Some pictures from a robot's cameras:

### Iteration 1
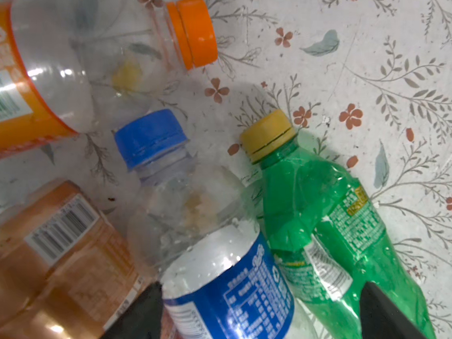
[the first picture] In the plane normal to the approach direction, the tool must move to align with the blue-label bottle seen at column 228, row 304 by 0.012 m left and 0.020 m down.

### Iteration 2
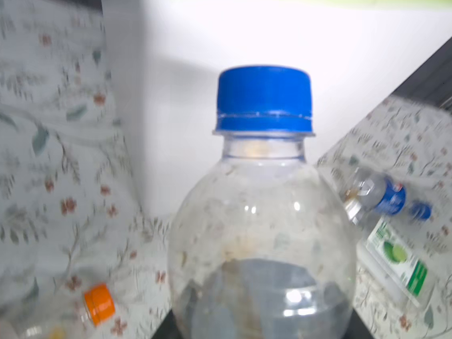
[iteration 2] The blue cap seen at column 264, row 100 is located 0.066 m from the end effector's fingertips.
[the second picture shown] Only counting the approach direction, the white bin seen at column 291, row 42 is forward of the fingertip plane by 0.106 m.
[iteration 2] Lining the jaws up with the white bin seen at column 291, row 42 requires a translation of 0.021 m right and 0.067 m up.
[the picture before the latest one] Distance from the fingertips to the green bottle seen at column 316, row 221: 0.067 m.
